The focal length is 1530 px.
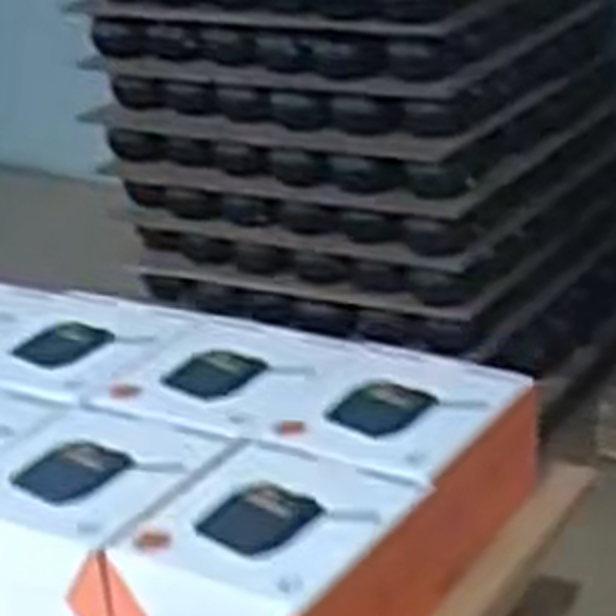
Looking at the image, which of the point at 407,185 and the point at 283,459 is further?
the point at 407,185

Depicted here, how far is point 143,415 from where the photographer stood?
0.740 meters

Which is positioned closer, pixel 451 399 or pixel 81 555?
pixel 81 555

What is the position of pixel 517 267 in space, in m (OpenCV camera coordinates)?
(0.375, -0.074, 2.739)

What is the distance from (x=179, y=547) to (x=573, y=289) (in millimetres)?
2328

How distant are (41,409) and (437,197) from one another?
6.174 feet

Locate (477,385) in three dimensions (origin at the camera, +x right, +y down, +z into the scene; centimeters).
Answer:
(8.3, 3.8, 74.8)

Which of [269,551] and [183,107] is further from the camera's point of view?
[183,107]

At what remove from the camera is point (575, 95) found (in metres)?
2.828

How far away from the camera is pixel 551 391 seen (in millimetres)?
2745

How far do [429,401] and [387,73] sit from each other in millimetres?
1850

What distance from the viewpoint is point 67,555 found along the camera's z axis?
0.650m

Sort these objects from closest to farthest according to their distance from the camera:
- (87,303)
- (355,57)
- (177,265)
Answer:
(87,303) < (355,57) < (177,265)

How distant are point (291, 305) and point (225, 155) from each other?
292mm

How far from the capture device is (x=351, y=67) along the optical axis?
2590 millimetres

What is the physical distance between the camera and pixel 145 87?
2.825 metres

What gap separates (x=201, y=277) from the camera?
2.947m

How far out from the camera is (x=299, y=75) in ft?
8.733

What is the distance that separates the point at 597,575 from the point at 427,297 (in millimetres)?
582

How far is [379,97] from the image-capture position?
2.560 meters

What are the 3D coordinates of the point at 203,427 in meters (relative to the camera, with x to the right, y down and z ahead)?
(-0.050, 0.056, 0.724)

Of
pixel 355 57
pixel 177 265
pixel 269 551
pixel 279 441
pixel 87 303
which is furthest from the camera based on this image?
pixel 177 265

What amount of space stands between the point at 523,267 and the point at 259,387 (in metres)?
2.033
